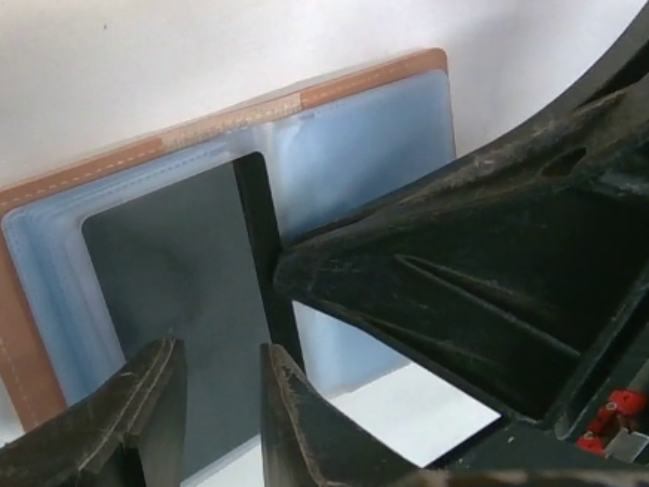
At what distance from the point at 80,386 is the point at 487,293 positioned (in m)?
0.108

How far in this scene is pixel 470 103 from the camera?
0.234 metres

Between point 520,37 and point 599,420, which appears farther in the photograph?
point 520,37

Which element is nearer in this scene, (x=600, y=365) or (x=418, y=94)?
(x=600, y=365)

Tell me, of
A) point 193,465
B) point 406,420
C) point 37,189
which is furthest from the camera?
point 406,420

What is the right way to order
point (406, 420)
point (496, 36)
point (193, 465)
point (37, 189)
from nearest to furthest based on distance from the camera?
1. point (37, 189)
2. point (193, 465)
3. point (496, 36)
4. point (406, 420)

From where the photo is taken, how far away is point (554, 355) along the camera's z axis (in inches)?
6.37

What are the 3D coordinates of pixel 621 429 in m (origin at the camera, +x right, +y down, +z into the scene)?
(0.067, 0.043, 0.154)

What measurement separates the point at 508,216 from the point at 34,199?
0.366 ft

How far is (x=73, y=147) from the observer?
15.3 centimetres

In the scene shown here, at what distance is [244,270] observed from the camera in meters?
0.187

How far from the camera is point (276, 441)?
0.092 m

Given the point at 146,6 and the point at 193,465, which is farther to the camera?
the point at 193,465

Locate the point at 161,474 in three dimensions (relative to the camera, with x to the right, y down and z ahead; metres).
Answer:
(-0.027, 0.039, 0.103)

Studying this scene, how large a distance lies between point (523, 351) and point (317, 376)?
0.252ft

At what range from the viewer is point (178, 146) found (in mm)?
169

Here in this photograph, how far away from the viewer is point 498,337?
0.547ft

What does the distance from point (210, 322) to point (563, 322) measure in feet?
0.305

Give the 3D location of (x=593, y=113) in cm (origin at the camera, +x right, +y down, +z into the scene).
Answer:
(5.8, -2.8, 15.2)

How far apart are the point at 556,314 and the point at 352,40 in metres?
0.097

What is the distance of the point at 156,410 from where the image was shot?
0.322 feet

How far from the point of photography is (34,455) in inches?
2.94

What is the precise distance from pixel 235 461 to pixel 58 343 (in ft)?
0.255
